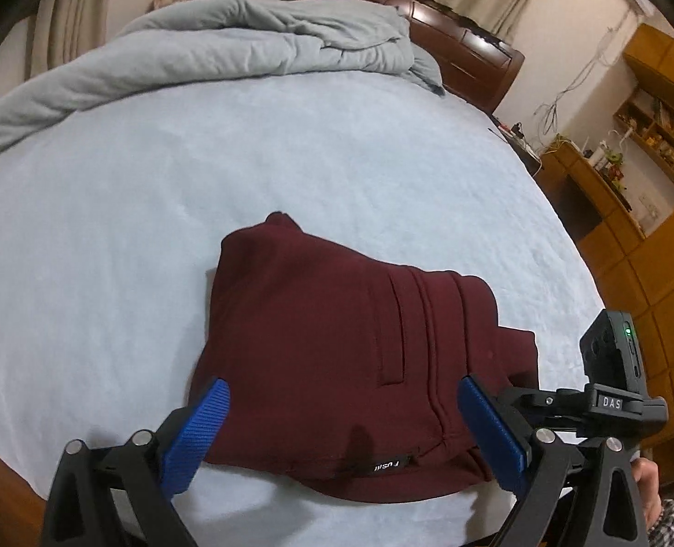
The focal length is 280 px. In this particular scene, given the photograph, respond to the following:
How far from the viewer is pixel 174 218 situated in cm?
24.8

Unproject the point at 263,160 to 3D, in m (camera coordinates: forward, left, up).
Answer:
(0.355, 0.099, 0.154)

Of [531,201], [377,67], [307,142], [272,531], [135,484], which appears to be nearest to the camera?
[135,484]

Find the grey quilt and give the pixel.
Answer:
(233, 43)

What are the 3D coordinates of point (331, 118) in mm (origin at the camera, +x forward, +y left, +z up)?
(525, 13, 322)

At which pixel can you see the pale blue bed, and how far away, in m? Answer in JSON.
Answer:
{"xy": [298, 167], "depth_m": 0.374}

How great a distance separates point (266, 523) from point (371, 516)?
8.1cm

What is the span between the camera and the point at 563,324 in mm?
389

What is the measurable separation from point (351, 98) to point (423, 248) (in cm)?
53.3

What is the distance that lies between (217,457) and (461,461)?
171 millimetres

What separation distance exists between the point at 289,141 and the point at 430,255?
27.7 cm

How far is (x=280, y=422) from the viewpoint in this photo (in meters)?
0.142

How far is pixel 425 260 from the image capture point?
352 millimetres

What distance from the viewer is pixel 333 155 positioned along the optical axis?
1.405 feet

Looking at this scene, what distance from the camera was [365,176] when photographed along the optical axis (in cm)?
42.4

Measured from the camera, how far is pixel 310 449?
0.451 feet

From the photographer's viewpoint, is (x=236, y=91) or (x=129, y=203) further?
(x=236, y=91)

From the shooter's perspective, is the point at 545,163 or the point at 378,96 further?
the point at 545,163

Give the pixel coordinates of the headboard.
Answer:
(473,66)

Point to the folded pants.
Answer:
(344, 351)

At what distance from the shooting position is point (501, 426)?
0.067 metres
